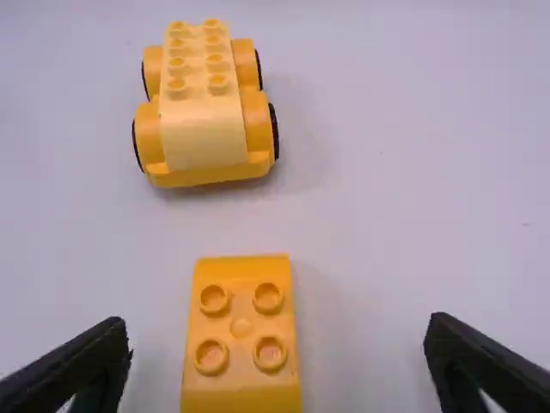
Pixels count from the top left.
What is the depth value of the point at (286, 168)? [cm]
16.6 cm
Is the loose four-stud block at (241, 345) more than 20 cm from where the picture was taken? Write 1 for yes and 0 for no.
0
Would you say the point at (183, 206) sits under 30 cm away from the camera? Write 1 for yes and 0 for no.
1
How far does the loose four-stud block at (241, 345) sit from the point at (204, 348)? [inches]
0.4 in
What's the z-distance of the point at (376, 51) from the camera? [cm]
23.0 cm
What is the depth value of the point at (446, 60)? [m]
0.223 m
